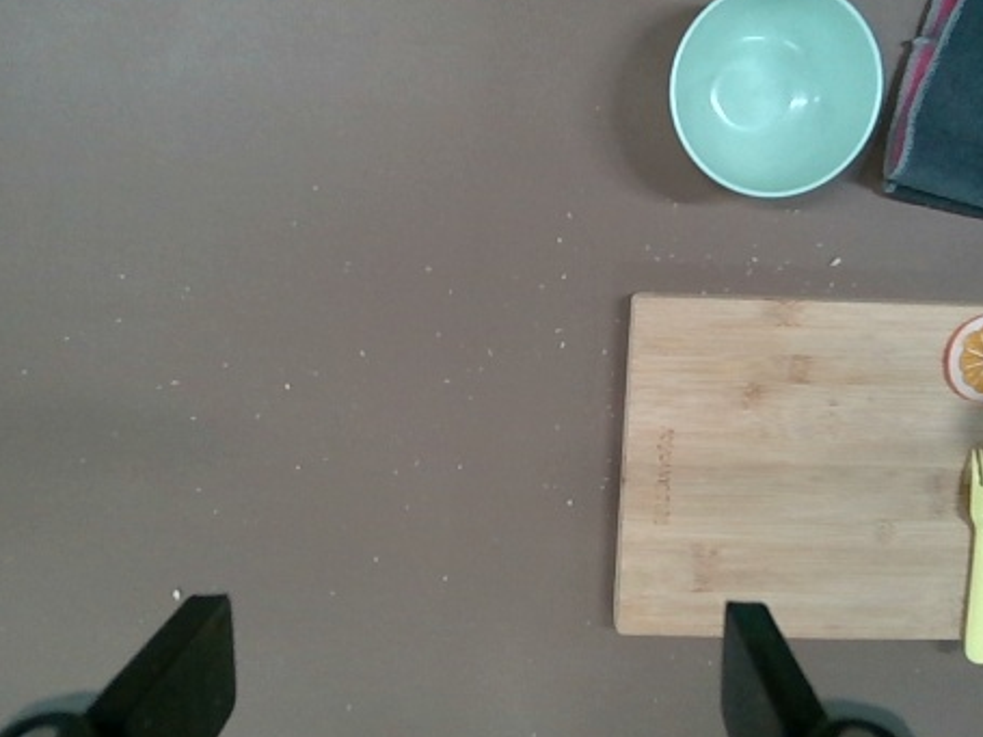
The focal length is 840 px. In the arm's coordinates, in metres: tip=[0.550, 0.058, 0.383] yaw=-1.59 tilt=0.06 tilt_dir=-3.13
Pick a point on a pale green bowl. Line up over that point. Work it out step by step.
Pale green bowl: pixel (778, 63)
Where the gripper would land: (517, 306)
Error right in the image: about 0.158 m
Error up in the image: about 0.148 m
Image right, in the arm's axes = (cos(yaw), sin(yaw)) = (cos(-1.59), sin(-1.59)) = (-0.019, -1.000)
Image up, in the arm's axes = (-sin(yaw), cos(yaw)) = (1.000, -0.019)
Move = error right * image right + error up * image up = 0.158 * (-0.019, -1.000) + 0.148 * (1.000, -0.019) = (0.145, -0.161) m
Target = tip + move = (0.550, 0.058) + (0.145, -0.161) = (0.695, -0.103) m
Length of the move = sqrt(0.145^2 + (-0.161)^2) = 0.217 m
Lined up before moving (within 0.02 m)? 0.217 >= 0.02, so no
